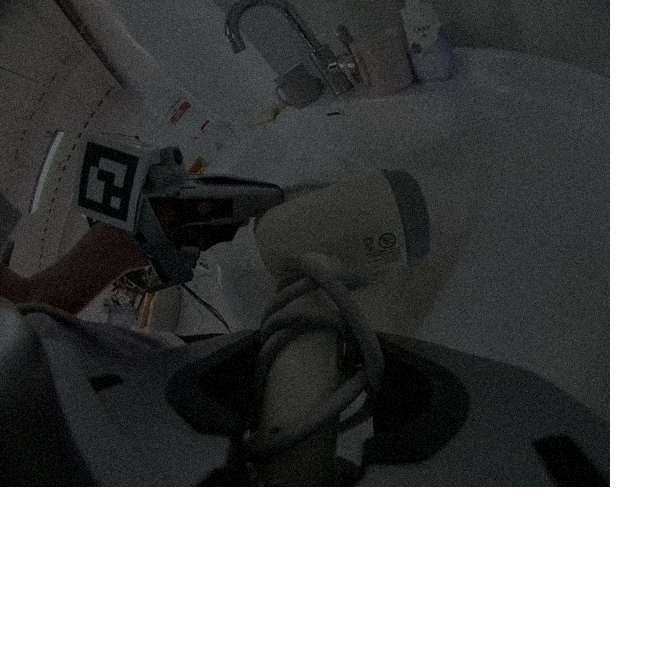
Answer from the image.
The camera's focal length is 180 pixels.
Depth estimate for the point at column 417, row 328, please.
18.8 cm
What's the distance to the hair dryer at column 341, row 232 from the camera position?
9.6 cm
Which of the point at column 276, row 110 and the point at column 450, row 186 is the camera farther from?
the point at column 276, row 110
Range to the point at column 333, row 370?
6.7 cm
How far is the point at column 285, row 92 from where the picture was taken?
34.5 cm
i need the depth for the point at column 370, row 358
6.3 cm
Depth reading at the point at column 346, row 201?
9.6 cm
